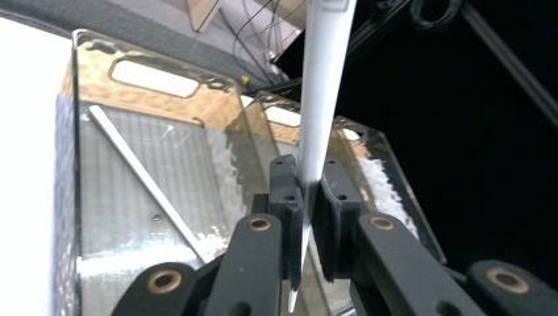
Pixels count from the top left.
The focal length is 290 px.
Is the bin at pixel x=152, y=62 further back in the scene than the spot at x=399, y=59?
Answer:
no
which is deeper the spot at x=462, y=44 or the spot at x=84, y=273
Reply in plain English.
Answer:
The spot at x=462, y=44 is farther.
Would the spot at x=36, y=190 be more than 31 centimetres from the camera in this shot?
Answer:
no
